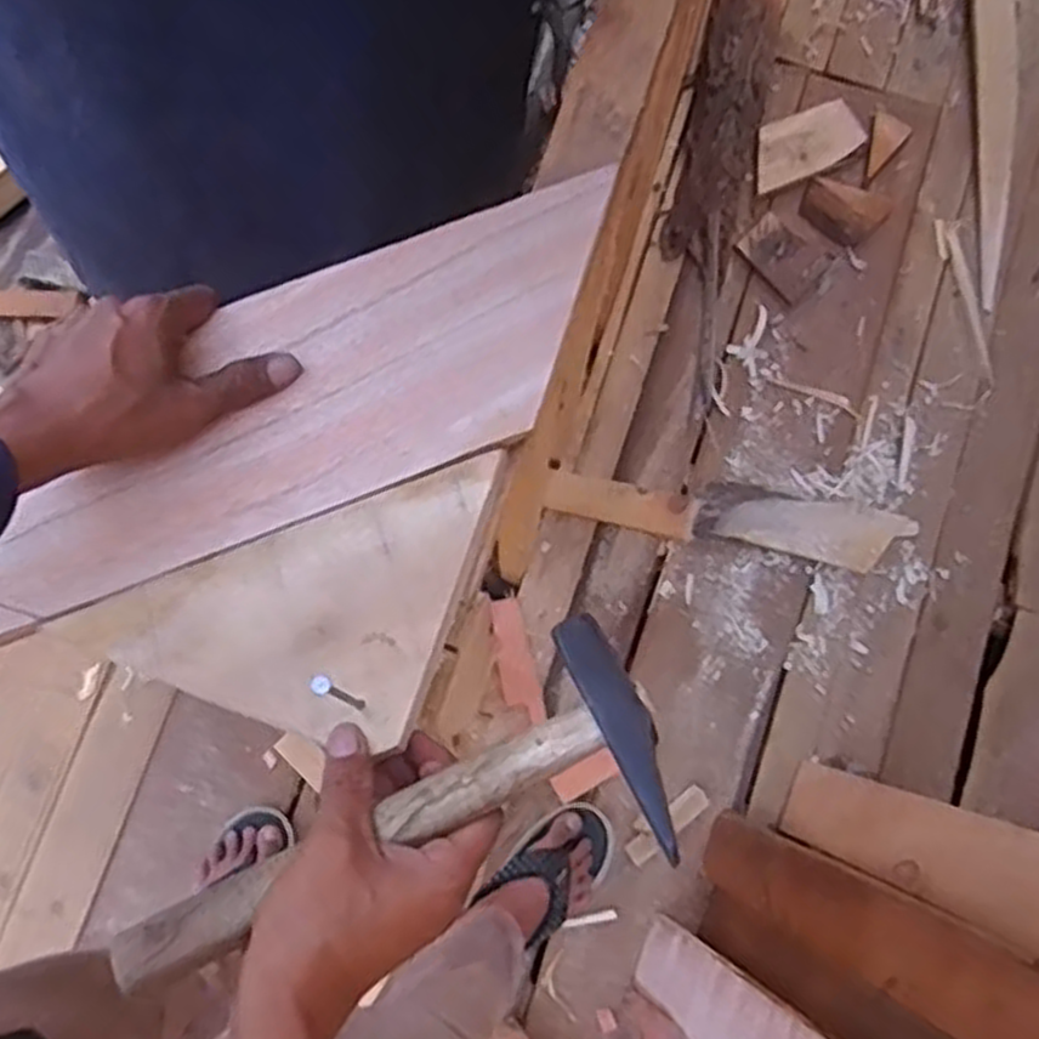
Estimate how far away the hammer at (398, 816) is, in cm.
41.0
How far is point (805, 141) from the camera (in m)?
1.32
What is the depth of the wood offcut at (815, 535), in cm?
124.0
